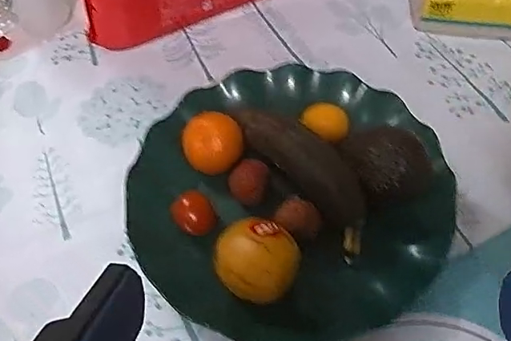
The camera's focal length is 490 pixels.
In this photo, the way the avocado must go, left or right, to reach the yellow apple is left.
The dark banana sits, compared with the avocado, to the left in the photo.
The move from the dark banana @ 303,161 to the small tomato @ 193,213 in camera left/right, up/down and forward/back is 77 mm left, 36 mm down and 1 mm back.
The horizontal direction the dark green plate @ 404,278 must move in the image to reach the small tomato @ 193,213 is left.
